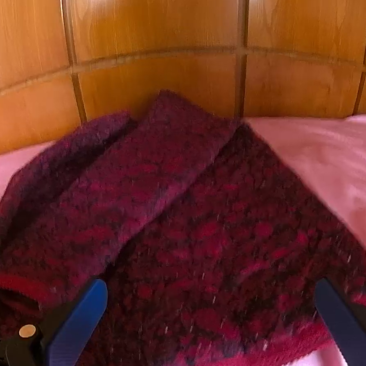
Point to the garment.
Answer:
(209, 242)

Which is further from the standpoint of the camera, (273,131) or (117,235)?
(273,131)

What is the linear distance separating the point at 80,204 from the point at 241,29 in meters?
0.515

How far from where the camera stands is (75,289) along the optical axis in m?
0.165

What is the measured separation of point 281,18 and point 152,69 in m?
0.332

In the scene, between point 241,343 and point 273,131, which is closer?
point 241,343

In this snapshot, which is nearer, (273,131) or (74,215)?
(74,215)

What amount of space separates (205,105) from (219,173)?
344 mm

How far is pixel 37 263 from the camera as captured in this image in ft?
0.575

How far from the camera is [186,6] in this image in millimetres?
464

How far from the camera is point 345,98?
0.614 meters

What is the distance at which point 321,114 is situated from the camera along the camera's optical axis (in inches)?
25.36

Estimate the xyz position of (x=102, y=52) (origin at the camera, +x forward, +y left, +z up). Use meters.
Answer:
(0.498, 0.183, 0.296)

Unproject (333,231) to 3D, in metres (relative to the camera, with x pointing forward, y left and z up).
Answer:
(0.206, -0.142, -0.043)

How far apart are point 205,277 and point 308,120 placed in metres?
0.461

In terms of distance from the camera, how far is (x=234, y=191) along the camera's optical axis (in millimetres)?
282

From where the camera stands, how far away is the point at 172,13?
46.9 centimetres

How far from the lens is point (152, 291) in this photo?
0.180m
